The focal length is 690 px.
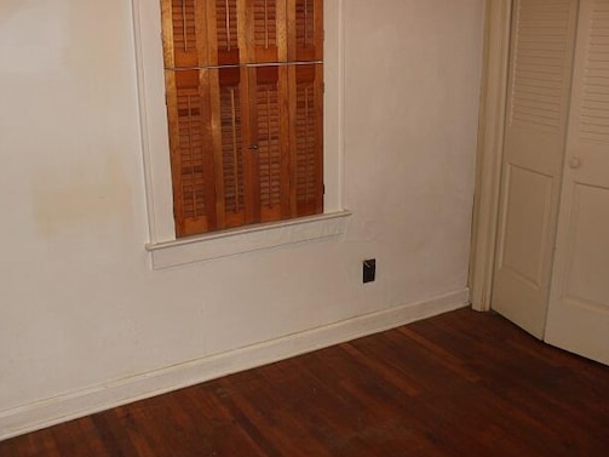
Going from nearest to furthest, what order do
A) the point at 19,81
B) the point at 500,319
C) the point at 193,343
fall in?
the point at 19,81 → the point at 193,343 → the point at 500,319

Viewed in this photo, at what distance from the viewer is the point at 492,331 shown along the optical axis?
3.31 metres

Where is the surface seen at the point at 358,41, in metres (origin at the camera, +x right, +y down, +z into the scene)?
(0.23, -0.78, 2.89)

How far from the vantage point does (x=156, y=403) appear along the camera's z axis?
2729 millimetres

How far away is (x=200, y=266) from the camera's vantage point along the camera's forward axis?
2.75 meters

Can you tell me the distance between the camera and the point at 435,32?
10.1ft

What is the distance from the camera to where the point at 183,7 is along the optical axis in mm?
2463

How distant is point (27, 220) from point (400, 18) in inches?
68.0

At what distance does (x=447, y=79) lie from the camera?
3.18 metres

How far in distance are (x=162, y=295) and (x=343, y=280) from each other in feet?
2.84

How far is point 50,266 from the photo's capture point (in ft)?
8.07

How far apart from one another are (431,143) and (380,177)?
12.5 inches

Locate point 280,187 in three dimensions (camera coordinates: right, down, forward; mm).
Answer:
(-100, -171, 2855)

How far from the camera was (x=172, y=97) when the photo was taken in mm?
2522

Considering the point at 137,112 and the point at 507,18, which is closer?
the point at 137,112

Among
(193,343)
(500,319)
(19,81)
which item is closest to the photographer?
(19,81)

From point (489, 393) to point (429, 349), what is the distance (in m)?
0.42

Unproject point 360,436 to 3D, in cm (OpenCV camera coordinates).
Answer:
(20, 76, 251)

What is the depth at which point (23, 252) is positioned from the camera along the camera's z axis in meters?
2.40

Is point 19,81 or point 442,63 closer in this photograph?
point 19,81

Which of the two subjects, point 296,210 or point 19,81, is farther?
point 296,210

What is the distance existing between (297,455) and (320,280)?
0.88m

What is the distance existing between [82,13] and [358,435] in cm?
177
